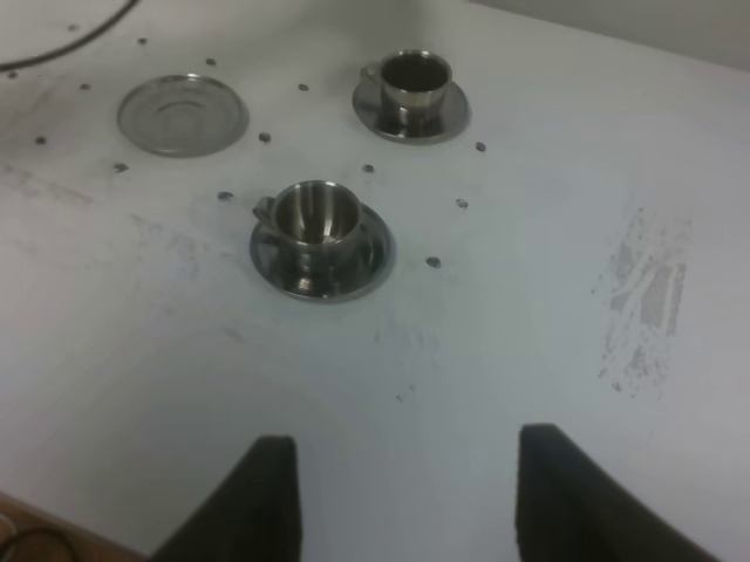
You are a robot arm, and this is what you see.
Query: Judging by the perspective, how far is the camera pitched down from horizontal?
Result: 49°
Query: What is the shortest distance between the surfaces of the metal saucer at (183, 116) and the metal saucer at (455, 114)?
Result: 8.5 cm
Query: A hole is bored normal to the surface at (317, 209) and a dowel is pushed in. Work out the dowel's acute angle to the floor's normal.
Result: 50°
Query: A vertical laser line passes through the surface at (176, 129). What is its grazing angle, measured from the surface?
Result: 89°
